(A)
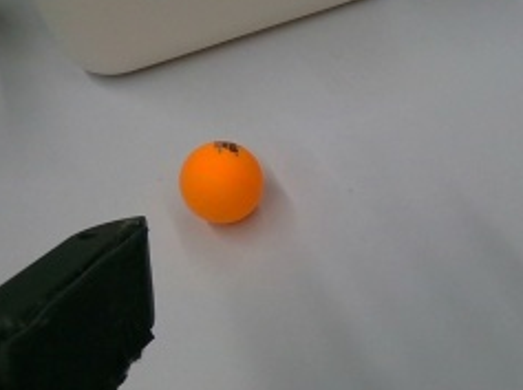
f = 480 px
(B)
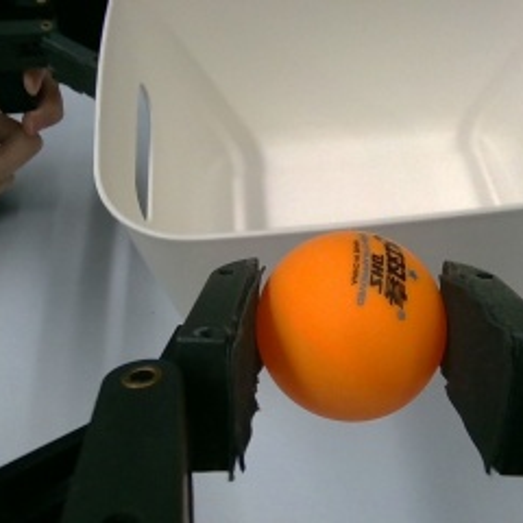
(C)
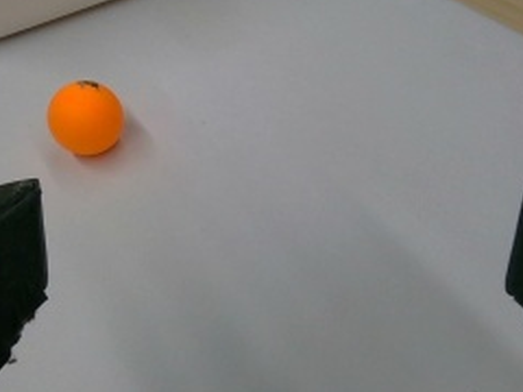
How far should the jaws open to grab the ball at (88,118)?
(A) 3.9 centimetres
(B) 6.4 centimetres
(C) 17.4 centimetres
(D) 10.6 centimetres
A
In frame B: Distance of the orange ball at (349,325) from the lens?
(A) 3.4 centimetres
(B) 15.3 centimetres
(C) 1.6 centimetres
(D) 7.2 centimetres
D
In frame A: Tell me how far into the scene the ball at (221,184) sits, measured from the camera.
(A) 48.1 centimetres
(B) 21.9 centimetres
B
